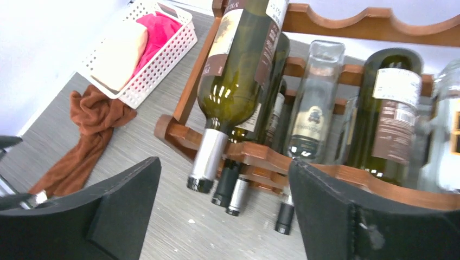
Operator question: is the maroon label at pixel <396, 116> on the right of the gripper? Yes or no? Yes.
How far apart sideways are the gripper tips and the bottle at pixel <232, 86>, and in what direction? 0.9 cm right.
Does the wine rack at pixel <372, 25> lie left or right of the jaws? Right.
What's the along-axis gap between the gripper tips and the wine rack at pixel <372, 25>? 20.3 cm.
